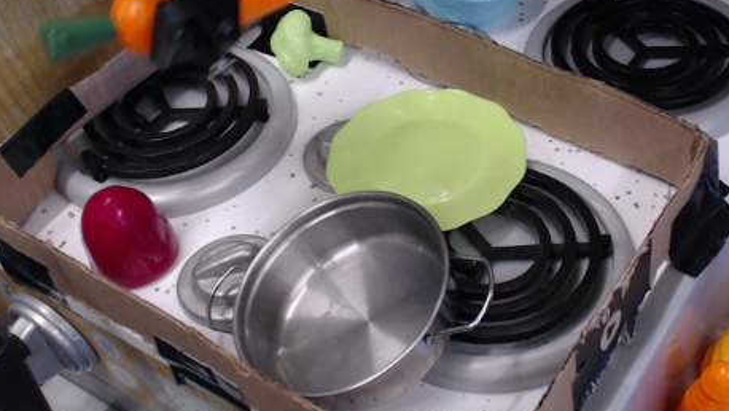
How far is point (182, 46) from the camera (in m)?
0.415
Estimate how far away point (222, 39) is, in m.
0.387
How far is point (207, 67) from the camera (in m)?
0.402
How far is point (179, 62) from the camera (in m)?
0.445
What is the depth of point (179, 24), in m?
0.399
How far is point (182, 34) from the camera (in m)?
0.406
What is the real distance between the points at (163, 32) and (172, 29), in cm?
1.1
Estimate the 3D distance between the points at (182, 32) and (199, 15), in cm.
2.1
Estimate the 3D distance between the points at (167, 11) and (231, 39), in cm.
3.4
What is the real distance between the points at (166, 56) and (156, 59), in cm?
1.4
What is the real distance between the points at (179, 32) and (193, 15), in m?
0.018
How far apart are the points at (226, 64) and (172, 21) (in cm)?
2.8
